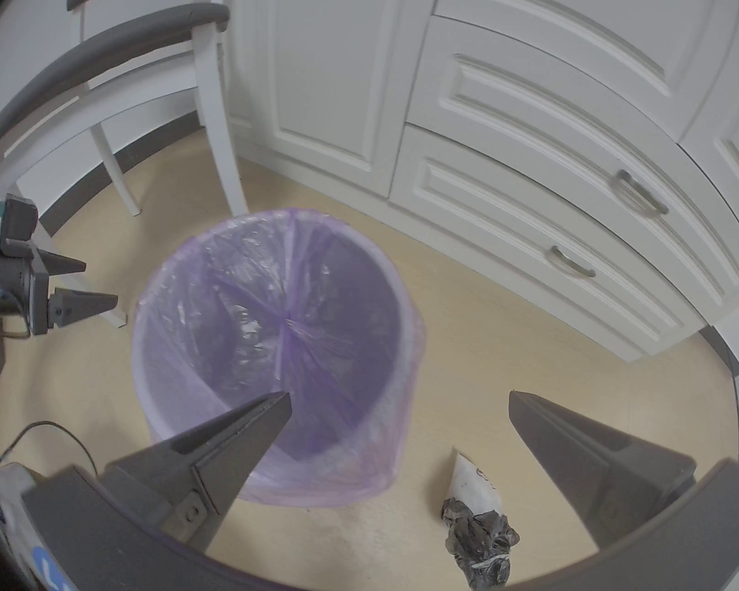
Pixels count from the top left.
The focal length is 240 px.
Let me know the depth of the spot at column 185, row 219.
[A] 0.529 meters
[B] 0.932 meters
A
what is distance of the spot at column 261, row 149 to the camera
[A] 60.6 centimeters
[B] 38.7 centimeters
A
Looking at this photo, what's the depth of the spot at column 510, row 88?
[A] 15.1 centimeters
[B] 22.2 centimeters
B
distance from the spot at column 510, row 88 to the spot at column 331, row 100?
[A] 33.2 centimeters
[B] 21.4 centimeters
A
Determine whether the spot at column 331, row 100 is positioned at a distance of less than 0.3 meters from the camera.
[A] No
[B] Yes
A
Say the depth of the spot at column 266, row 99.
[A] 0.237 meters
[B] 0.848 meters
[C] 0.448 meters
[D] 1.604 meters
C
